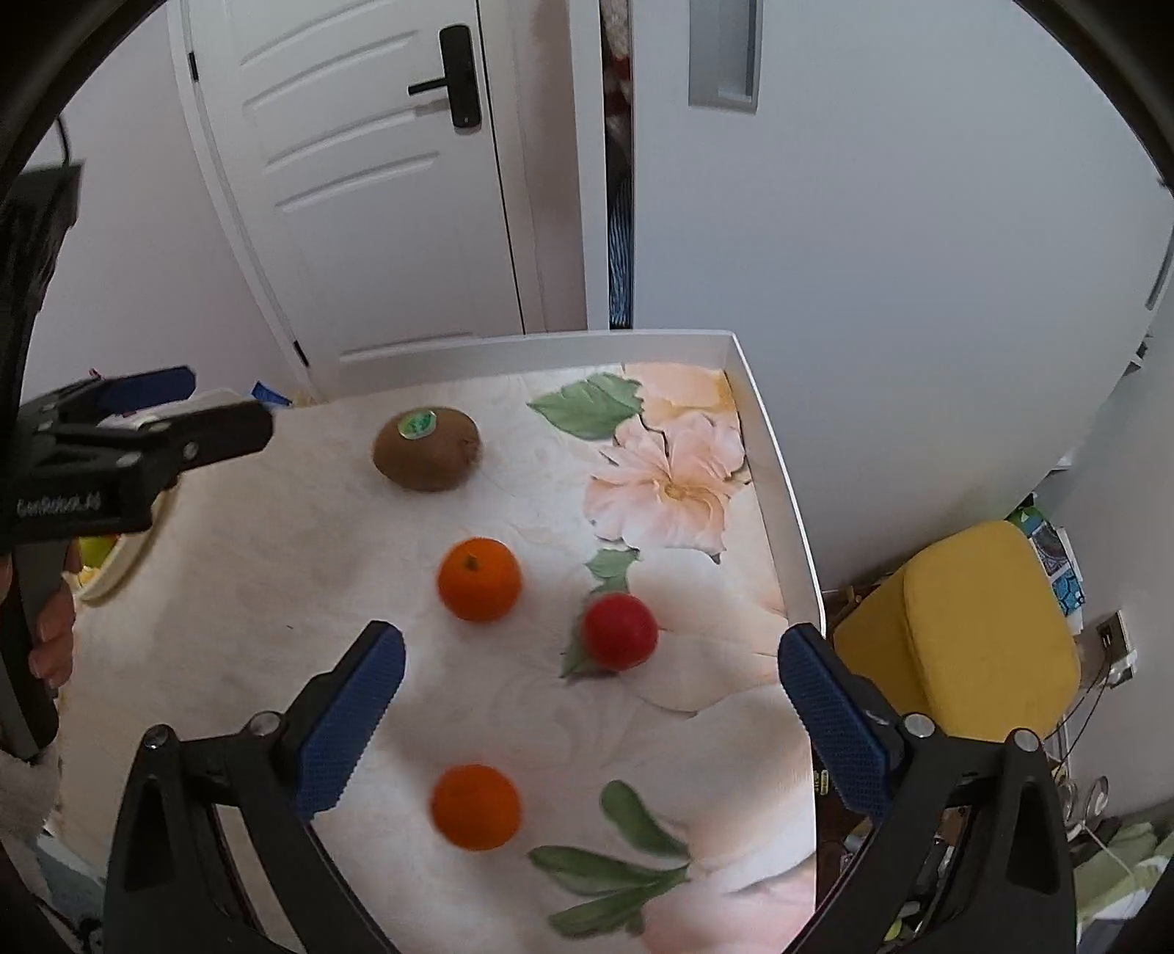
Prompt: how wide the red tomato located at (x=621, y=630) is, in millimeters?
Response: 30

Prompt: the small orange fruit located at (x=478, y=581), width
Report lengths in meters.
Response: 0.038

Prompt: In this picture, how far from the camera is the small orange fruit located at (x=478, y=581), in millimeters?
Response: 185

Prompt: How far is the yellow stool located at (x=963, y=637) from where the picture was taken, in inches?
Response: 18.1

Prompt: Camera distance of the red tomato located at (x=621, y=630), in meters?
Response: 0.173

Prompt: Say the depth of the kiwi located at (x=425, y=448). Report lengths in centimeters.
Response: 22.3

